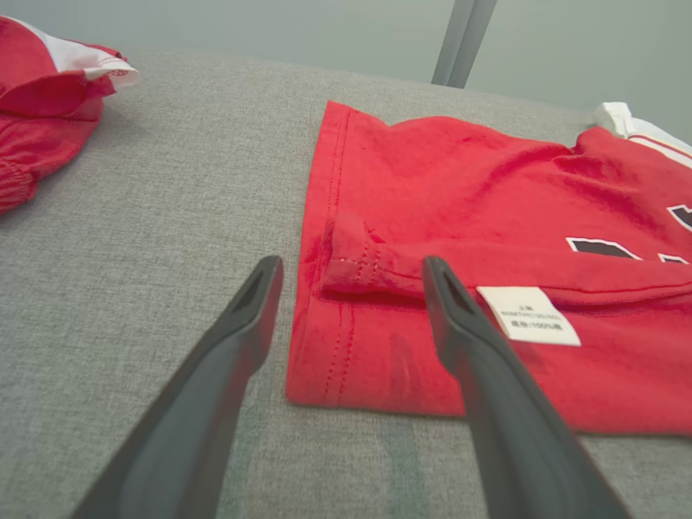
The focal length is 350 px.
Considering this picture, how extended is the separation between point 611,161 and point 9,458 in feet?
1.015

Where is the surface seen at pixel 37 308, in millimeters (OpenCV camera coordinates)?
(-113, 18, 124)

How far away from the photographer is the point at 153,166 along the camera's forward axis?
0.180 m

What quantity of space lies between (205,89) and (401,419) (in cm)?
24.3

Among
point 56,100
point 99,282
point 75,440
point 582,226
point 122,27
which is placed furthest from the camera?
point 122,27

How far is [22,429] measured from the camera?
0.336 feet

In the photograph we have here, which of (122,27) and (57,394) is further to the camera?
(122,27)

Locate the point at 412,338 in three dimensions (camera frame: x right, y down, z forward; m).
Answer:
(0.025, 0.030, 0.135)

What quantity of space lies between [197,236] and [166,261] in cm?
1.7

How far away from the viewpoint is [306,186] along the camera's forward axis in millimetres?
187

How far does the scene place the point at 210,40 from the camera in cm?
57.9

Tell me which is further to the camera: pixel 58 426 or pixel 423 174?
pixel 423 174

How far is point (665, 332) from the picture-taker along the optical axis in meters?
0.154

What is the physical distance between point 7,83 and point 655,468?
32.0cm

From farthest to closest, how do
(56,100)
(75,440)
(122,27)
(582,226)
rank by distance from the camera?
1. (122,27)
2. (582,226)
3. (56,100)
4. (75,440)

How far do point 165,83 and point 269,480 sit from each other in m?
0.255

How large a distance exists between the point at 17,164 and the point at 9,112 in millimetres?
36

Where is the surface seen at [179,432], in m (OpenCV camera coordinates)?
(-0.029, 0.030, 0.060)

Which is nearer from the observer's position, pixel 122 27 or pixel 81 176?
pixel 81 176

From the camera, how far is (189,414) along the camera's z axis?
0.207 feet

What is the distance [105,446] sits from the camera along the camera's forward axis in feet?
0.341

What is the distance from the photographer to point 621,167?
210mm

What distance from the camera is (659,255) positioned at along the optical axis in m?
0.185
